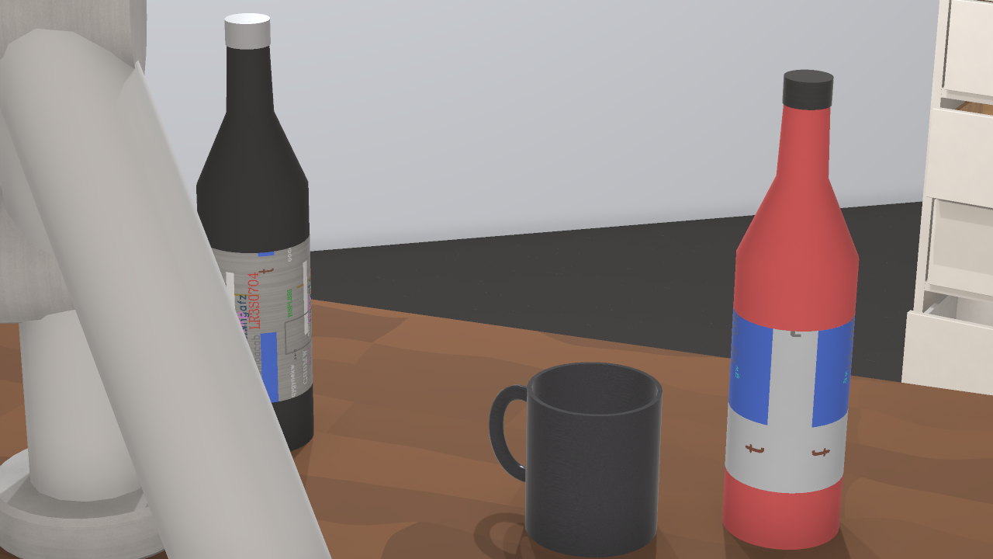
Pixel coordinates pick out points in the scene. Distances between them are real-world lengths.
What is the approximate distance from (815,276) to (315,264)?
3.123m

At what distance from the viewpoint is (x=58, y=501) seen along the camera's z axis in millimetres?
1344

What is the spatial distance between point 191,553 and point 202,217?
16.20 inches

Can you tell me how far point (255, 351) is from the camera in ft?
4.794

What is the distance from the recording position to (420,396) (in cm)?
158.8

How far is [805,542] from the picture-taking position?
4.489ft

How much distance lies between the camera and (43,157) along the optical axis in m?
1.116

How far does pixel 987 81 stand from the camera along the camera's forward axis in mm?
3216

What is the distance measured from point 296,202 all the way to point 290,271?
0.048 m

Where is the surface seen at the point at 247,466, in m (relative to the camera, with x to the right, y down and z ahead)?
(-0.126, 0.094, 1.082)

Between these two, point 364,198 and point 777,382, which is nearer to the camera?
point 777,382

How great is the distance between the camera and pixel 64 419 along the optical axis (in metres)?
1.326

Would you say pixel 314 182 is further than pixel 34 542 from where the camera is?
Yes

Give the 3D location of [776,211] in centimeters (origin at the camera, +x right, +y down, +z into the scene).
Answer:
(17.1, -4.1, 131.1)

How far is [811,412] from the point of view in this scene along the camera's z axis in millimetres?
1336

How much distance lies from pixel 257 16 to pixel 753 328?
1.279ft

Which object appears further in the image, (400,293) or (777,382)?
(400,293)
